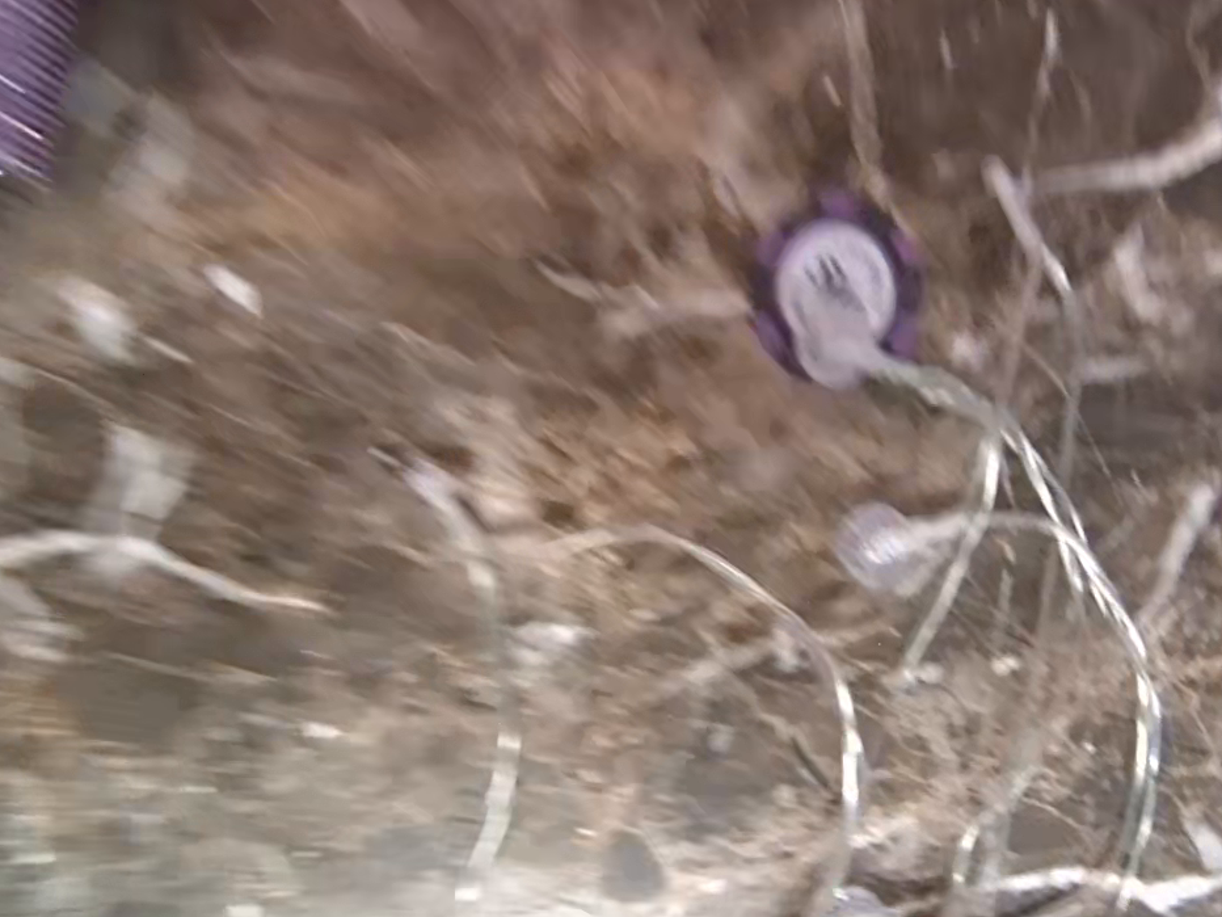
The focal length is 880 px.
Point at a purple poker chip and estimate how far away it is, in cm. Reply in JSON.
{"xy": [837, 264], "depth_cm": 20.6}
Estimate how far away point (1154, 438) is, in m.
0.212
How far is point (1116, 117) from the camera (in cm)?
20.8
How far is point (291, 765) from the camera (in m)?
0.210
